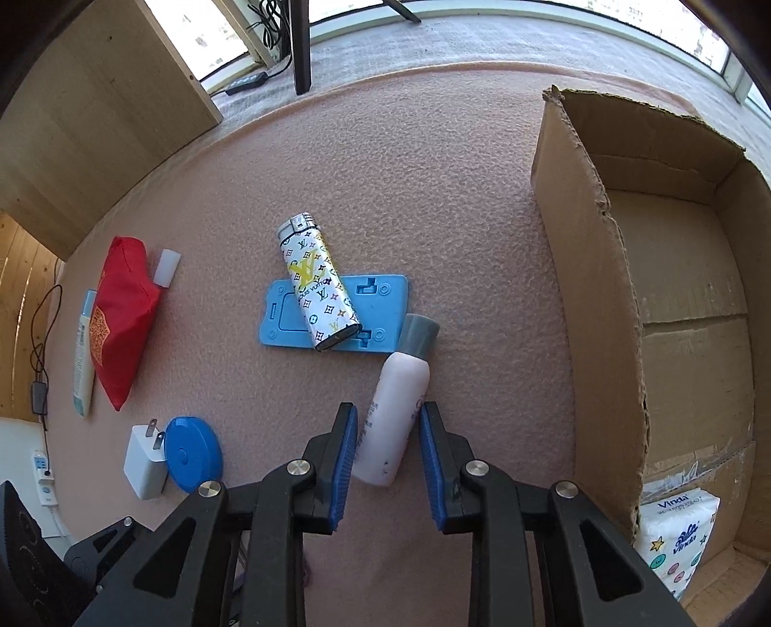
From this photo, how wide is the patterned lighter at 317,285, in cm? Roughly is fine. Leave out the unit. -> 2
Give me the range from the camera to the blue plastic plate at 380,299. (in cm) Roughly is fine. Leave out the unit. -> 13
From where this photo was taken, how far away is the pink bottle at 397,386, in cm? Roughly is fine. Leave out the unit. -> 11
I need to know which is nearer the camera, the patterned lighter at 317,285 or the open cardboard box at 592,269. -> open cardboard box
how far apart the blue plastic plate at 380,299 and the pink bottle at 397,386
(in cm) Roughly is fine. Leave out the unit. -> 4
